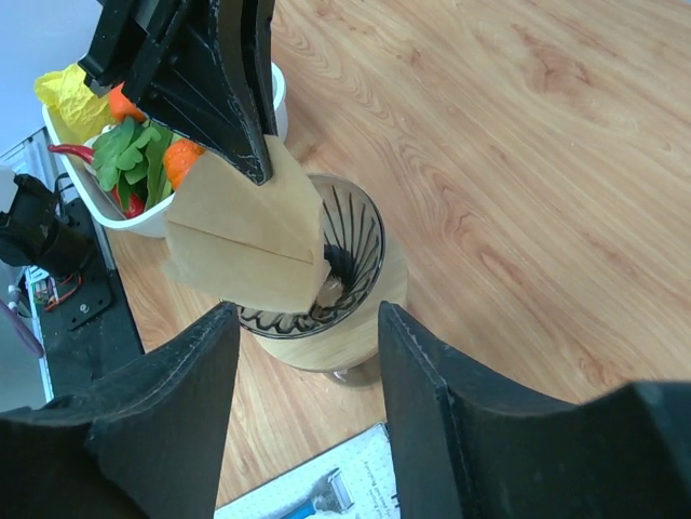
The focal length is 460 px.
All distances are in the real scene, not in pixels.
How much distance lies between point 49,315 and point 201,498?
57.9cm

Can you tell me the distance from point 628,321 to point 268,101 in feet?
1.14

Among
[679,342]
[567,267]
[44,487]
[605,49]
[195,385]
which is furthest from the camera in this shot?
[605,49]

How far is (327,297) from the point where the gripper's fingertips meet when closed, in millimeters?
177

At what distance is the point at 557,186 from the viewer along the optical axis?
0.47m

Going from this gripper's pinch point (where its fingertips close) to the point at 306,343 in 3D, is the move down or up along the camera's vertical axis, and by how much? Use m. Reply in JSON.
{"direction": "down", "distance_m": 0.037}

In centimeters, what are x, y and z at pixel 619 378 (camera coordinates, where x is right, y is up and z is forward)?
(21.7, -9.5, 38.6)

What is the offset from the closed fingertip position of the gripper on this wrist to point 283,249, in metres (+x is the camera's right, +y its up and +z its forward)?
(-0.016, 0.023, 0.101)

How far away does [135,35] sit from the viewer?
0.20 metres

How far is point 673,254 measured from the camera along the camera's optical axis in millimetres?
416

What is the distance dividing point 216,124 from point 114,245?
1.399 ft

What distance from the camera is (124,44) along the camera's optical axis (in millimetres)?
200

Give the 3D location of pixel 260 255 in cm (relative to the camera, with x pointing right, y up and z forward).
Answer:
(-4.6, 0.2, 24.5)

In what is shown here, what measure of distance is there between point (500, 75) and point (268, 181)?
1.301 ft

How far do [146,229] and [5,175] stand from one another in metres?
0.15

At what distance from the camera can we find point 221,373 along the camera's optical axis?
116 millimetres

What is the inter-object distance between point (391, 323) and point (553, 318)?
342mm

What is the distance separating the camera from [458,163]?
1.663 feet

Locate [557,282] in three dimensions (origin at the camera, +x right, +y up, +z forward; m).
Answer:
(0.188, -0.021, 0.429)

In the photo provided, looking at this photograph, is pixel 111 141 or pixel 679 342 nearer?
pixel 679 342

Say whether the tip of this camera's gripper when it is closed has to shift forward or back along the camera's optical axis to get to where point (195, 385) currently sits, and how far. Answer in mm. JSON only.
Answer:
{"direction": "back", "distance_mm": 59}

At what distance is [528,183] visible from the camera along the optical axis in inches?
18.78

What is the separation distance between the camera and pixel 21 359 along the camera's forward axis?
0.54 m

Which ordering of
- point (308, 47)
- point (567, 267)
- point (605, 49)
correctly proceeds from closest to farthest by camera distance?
1. point (567, 267)
2. point (605, 49)
3. point (308, 47)

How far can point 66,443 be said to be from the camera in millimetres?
45

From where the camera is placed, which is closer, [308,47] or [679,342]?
[679,342]

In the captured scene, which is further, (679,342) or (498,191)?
(498,191)
